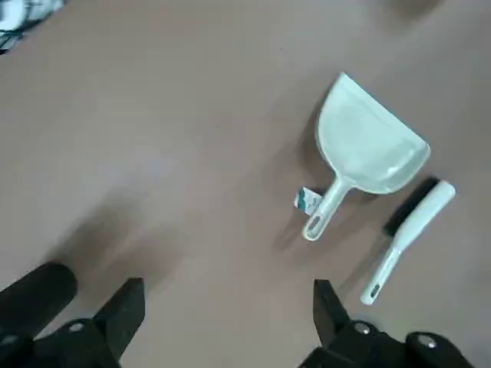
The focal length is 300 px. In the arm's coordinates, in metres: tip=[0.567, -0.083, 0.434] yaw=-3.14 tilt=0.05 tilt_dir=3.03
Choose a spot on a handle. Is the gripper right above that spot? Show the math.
Handle: pixel (314, 228)
Going straight down, the gripper lands at: (234, 184)
Gap right in the picture ≈ 0.140 m
Gap up in the picture ≈ -0.068 m
Picture right, in the arm's axes = (cos(yaw), sin(yaw)) = (cos(-3.14), sin(-3.14)) = (-1.000, -0.002)
Picture up, in the arm's axes = (-sin(yaw), cos(yaw)) = (0.002, -1.000)
Move = gap right * picture right + gap up * picture up = 0.140 * (-1.000, -0.002) + (-0.068) * (0.002, -1.000) = (-0.140, 0.068) m
Goal = tip + move = (0.567, -0.083) + (-0.140, 0.068) = (0.427, -0.015) m
Length of the move = sqrt((-0.140)^2 + 0.068^2) = 0.156 m
Lined up (within 0.02 m)? 0.156 >= 0.02, so no
